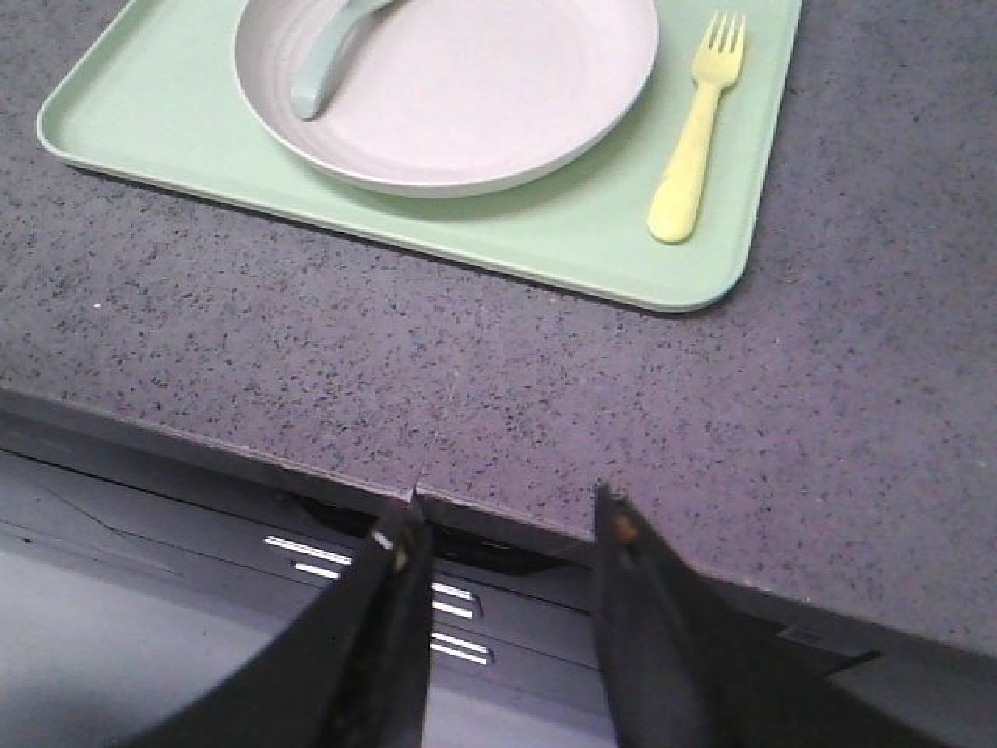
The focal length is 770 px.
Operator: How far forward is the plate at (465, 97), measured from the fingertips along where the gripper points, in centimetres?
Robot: The along-axis distance from the fingertips to the plate at (465, 97) works out to 34.5 centimetres.
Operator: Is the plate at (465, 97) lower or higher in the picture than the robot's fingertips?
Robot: In the picture, the plate at (465, 97) appears higher than the robot's fingertips.
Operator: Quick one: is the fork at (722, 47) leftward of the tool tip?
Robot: No.
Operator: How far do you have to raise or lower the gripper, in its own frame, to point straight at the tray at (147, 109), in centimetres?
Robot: The gripper's vertical error to the tray at (147, 109), expressed in its own frame, is 4.8 centimetres up.
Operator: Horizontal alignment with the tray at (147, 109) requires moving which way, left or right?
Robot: Measured against the claw, the tray at (147, 109) lies left.
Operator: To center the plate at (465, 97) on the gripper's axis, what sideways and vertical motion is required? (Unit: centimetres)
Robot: The alignment correction needed for the plate at (465, 97) in the gripper's own frame is 2.1 centimetres left and 5.6 centimetres up.
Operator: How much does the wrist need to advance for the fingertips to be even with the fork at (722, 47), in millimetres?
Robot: The along-axis distance from the fingertips to the fork at (722, 47) works out to 371 millimetres.
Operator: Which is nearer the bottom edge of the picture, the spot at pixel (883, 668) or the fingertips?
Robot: The spot at pixel (883, 668) is closer to the bottom edge than the fingertips.
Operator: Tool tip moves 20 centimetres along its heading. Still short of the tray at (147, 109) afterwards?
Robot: Yes.
